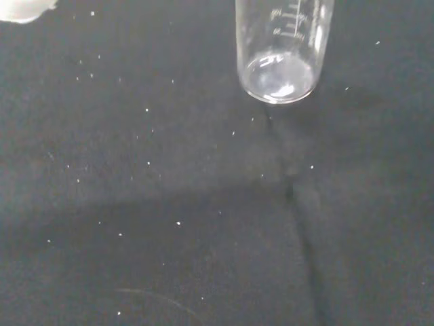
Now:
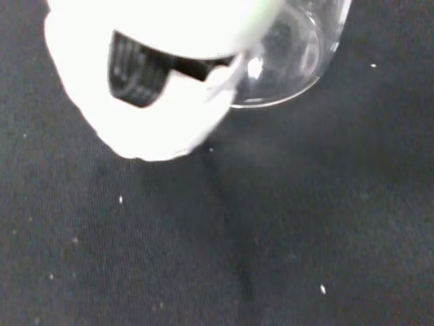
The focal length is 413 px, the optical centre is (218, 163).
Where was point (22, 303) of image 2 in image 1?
[197, 165]
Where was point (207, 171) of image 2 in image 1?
[269, 126]
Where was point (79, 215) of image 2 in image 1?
[217, 138]
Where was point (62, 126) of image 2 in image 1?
[207, 105]
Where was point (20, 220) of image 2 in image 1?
[193, 138]
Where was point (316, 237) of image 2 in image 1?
[314, 152]
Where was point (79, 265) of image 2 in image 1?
[218, 155]
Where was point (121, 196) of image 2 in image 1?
[233, 133]
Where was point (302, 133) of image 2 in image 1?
[312, 114]
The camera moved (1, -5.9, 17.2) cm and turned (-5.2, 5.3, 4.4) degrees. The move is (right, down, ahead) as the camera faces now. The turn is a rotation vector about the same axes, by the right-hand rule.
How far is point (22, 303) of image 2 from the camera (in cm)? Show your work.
Match in image 1: (197, 165)
Lens distortion: small
Corrected for the turn = (197, 165) rotated by (5.2, -5.3, -4.4) degrees = (157, 130)
Parallax in y = 130 - 303 = -173 px
Pixels from centre = 130 - 163 = -33 px
Depth = (focal length · move down - pixels from centre · move ahead) / parallax = (413 · (-5.9) - (-33) · 17.2) / (-173) = (-2436.7 - (-567.6)) / (-173) = -1869.1 / (-173) = 10.8 cm
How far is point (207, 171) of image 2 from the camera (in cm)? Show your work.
Match in image 1: (269, 126)
Lens distortion: small
Corrected for the turn = (269, 126) rotated by (5.2, -5.3, -4.4) degrees = (227, 86)
Parallax in y = 86 - 171 = -85 px
Pixels from centre = 86 - 163 = -77 px
Depth = (focal length · move down - pixels from centre · move ahead) / parallax = (413 · (-5.9) - (-77) · 17.2) / (-85) = (-2436.7 - (-1324.4)) / (-85) = -1112.3 / (-85) = 13.1 cm
